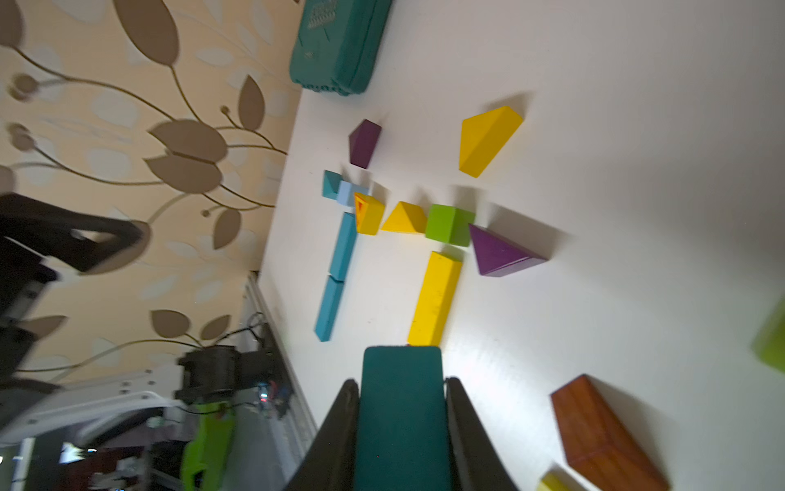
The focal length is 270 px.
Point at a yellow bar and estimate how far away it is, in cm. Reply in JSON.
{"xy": [442, 271], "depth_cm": 25.4}
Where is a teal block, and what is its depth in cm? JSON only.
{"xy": [402, 456], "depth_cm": 7.5}
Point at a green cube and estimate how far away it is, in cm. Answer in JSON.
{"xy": [448, 219], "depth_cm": 23.9}
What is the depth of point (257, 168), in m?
0.698
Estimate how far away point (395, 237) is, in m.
0.326
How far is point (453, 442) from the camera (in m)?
0.075
